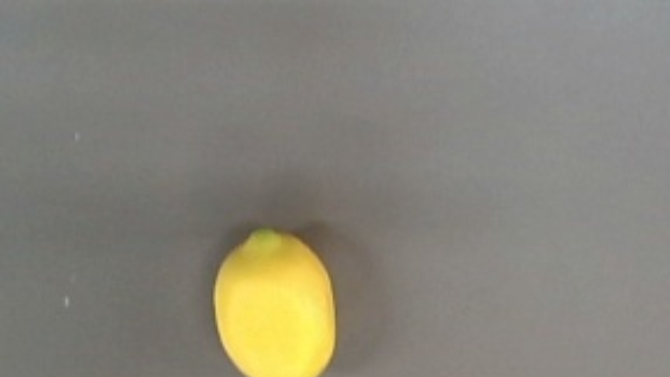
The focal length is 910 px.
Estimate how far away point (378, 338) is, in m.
0.53
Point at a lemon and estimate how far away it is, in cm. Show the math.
Pixel: (275, 300)
Edges: (216, 311), (333, 311)
Size in the image = 333 - 216 = 117 px
Actual size: about 6.0 cm
Distance from the camera = focal length * actual size / size in the image = 910 * 6.0 / 117 = 46.7 cm
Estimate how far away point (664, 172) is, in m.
0.50
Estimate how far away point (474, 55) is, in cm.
48.0
